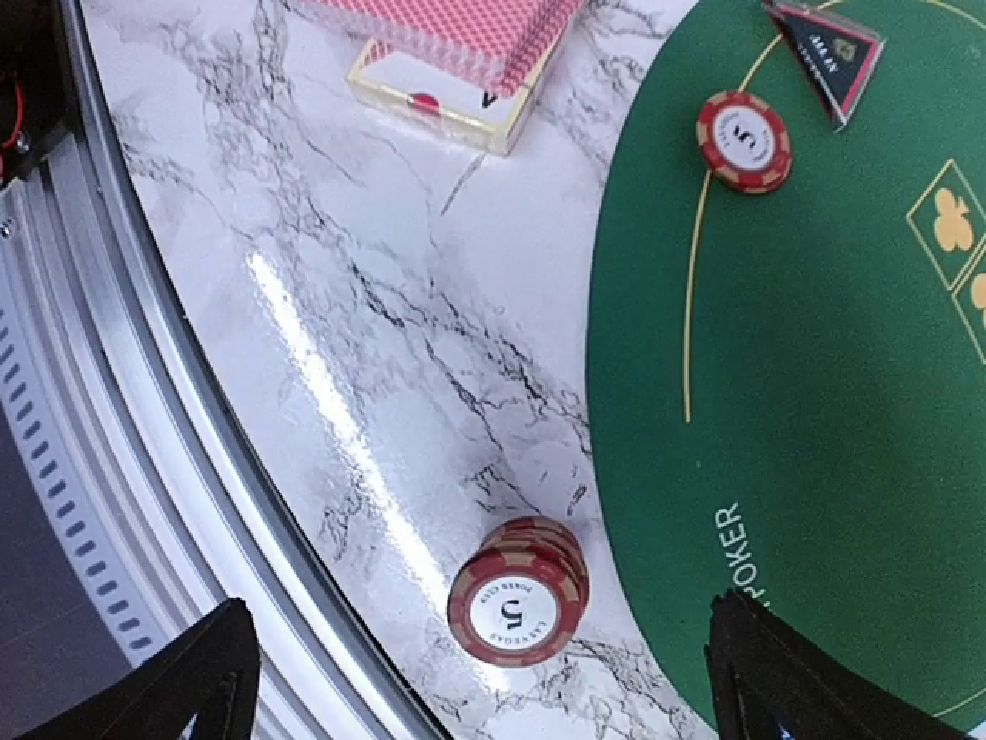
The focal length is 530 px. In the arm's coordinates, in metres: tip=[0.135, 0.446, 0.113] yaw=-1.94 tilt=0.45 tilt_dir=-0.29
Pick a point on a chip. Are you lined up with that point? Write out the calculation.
Chip: pixel (744, 139)
Where the gripper would land: (492, 546)
Gap right in the image ≈ 0.097 m
Gap up in the image ≈ 0.136 m
Image right, in the arm's axes = (cos(yaw), sin(yaw)) = (cos(-1.94), sin(-1.94)) = (-0.361, -0.933)
Image up, in the arm's axes = (-sin(yaw), cos(yaw)) = (0.933, -0.361)
Move = gap right × image right + gap up × image up = 0.097 × (-0.361, -0.933) + 0.136 × (0.933, -0.361) = (0.092, -0.140) m
Target = tip + move = (0.135, 0.446) + (0.092, -0.140) = (0.227, 0.306) m
Distance to move = √(0.092² + (-0.140)²) = 0.168 m
Lined up (within 0.02 m)? 0.168 ≥ 0.02, so no
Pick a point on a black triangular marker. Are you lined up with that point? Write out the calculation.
Black triangular marker: pixel (837, 50)
Where the gripper would land: (492, 546)
Gap right in the image ≈ 0.159 m
Gap up in the image ≈ 0.192 m
Image right, in the arm's axes = (cos(yaw), sin(yaw)) = (cos(-1.94), sin(-1.94)) = (-0.361, -0.933)
Image up, in the arm's axes = (-sin(yaw), cos(yaw)) = (0.933, -0.361)
Move = gap right × image right + gap up × image up = 0.159 × (-0.361, -0.933) + 0.192 × (0.933, -0.361) = (0.122, -0.218) m
Target = tip + move = (0.135, 0.446) + (0.122, -0.218) = (0.257, 0.228) m
Distance to move = √(0.122² + (-0.218)²) = 0.250 m
Lined up (within 0.02 m)? 0.250 ≥ 0.02, so no
